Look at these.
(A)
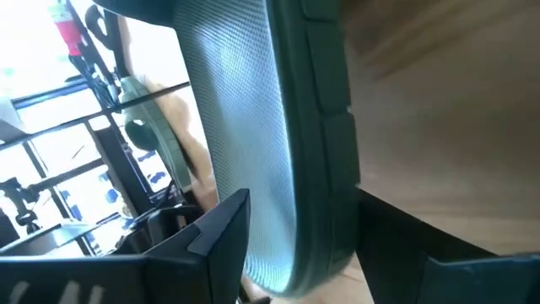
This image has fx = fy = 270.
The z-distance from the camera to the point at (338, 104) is 83 millimeters.
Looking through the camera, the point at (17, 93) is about 2629 millimeters away.
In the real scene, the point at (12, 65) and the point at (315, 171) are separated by 3638 millimeters, point to point.
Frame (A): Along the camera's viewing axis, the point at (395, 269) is 71 millimeters out.
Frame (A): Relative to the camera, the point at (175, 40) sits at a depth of 288 millimeters.
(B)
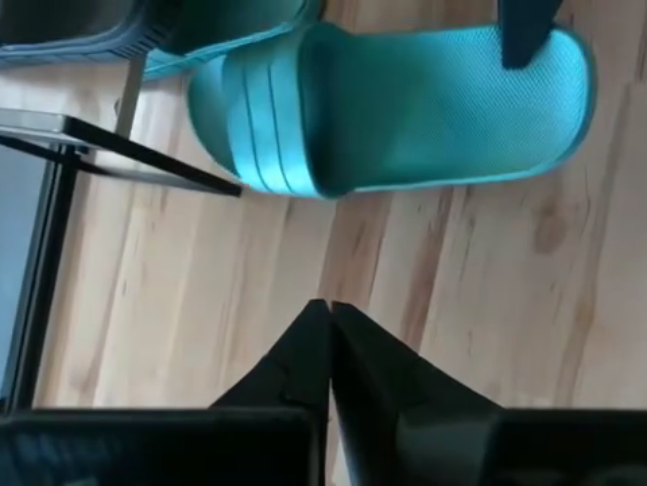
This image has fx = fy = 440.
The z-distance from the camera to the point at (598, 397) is 279 millimeters.
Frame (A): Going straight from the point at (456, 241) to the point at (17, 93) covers 3661 millimeters.
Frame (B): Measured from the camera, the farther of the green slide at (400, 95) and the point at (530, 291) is the point at (530, 291).
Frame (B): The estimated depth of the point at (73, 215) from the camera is 477 millimeters.
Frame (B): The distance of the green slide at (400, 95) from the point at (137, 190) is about 315 millimeters.
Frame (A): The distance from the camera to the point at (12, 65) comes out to 2579 millimeters.
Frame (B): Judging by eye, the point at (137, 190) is 443 millimeters from the camera.
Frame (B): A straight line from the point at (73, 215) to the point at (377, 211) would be 353 millimeters long.
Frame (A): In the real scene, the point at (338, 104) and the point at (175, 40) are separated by 261 millimeters, point to point.
